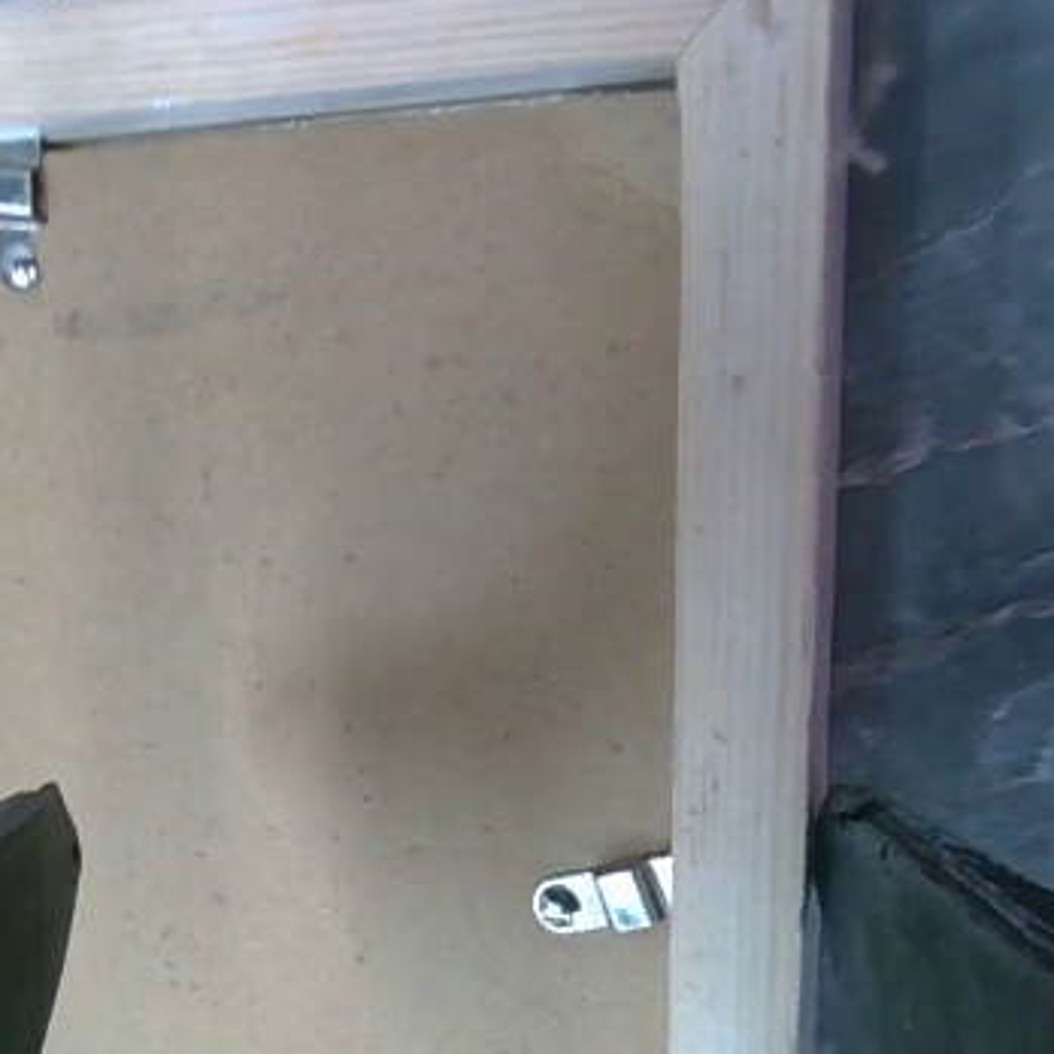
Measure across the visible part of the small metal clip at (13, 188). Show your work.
True size ~ 2.1 cm
Edge pixels: (13, 131), (13, 289)
Size in pixels = 289 - 131 = 158 px
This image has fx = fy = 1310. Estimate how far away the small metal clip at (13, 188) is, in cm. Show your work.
Distance from the camera = focal length * true size / size in pixels = 1310 * 2.1 / 158 = 17.4 cm
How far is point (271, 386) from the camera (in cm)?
17.2
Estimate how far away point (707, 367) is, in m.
0.15
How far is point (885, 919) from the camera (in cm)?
12.7
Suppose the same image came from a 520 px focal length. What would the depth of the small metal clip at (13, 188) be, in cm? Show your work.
Distance from the camera = focal length * true size / size in pixels = 520 * 2.1 / 158 = 6.9 cm
